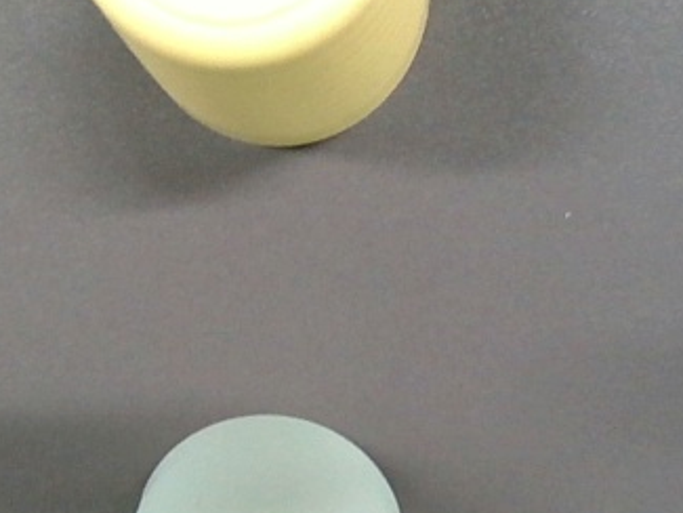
| sensor-to-pixel x=562, y=167 distance | 220 mm |
| farther target (pixel x=444, y=331, pixel x=316, y=43) | pixel x=444, y=331 |
| pixel x=415, y=461 camera distance | 228 mm |
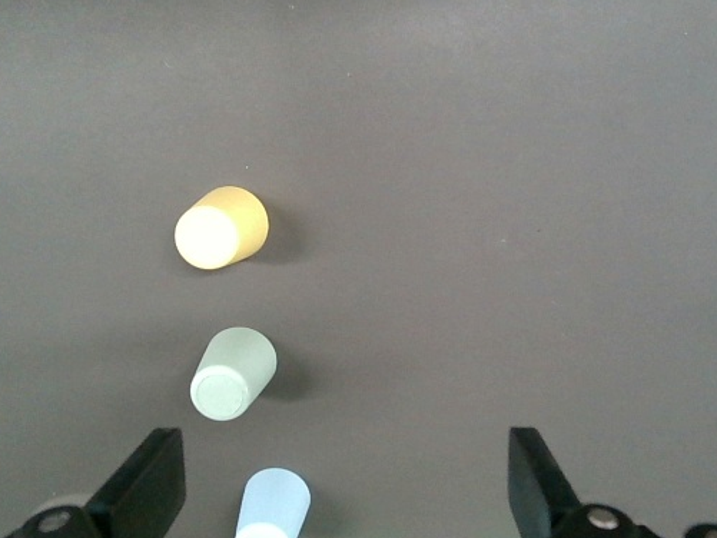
| sensor-to-pixel x=228, y=255 distance | 493 mm |
| pixel x=387, y=319 camera distance | 593 mm |
